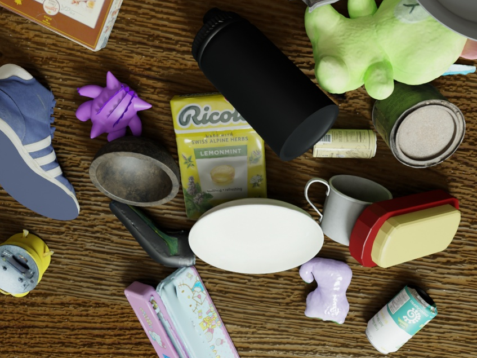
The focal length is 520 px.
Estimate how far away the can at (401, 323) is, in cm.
75.2
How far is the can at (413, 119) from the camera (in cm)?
63.9
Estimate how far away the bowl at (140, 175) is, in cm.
70.6
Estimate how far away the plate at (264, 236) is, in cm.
71.1
